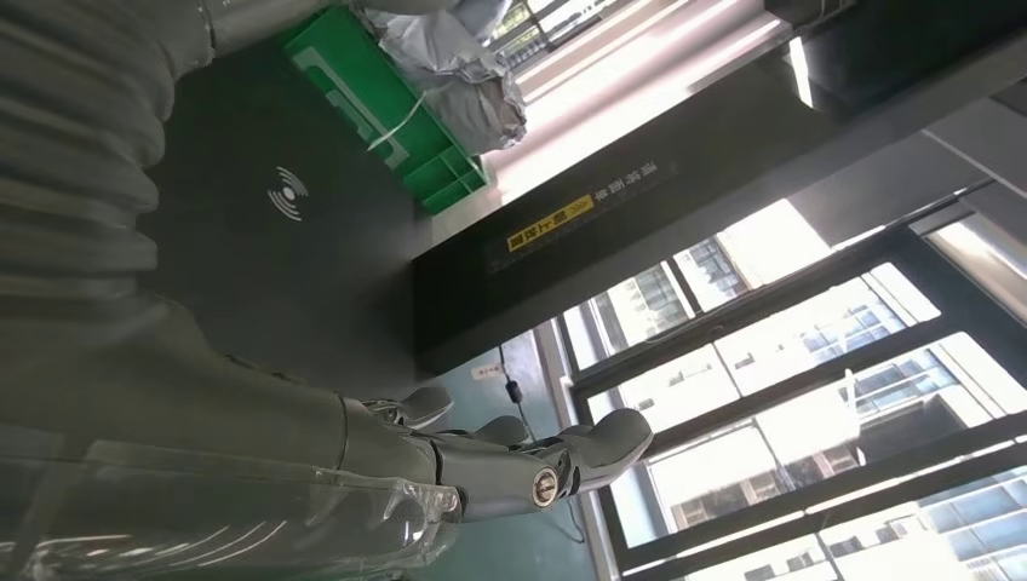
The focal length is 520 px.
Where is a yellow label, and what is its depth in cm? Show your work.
Location: (583, 205)
Endpoints: (509, 246), (592, 199)
Apparent size = sqrt((592 - 509)^2 + (246 - 199)^2) = 95 px
Actual size ≈ 9.4 cm
Depth = focal length * actual size / apparent size = 520 * 9.4 / 95 = 51.5 cm
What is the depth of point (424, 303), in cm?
54.9
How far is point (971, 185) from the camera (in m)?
2.922
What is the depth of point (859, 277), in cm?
319.1
